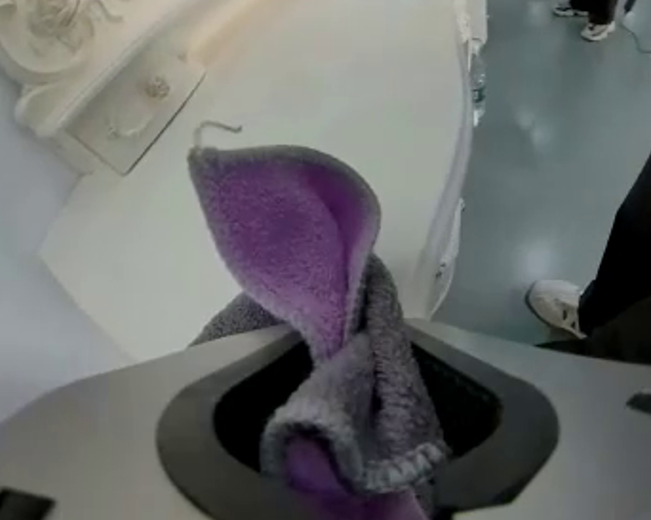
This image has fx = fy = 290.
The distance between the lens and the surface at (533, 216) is 0.852 metres.
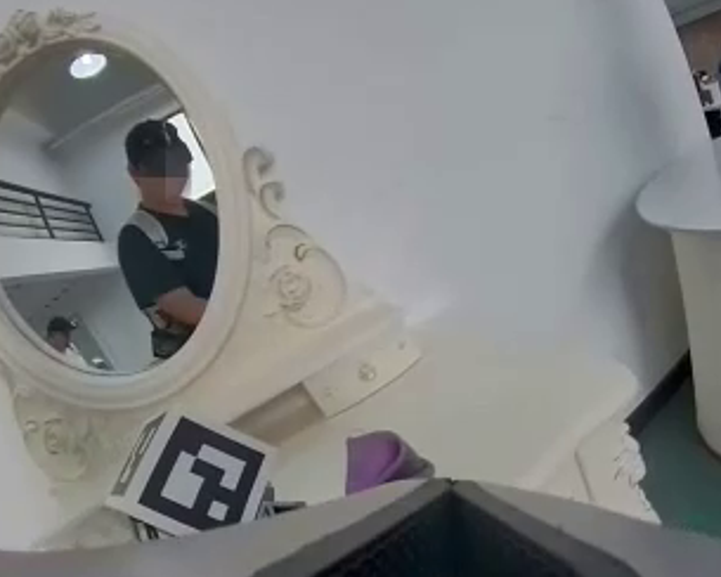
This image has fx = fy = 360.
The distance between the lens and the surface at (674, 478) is 0.700 metres.
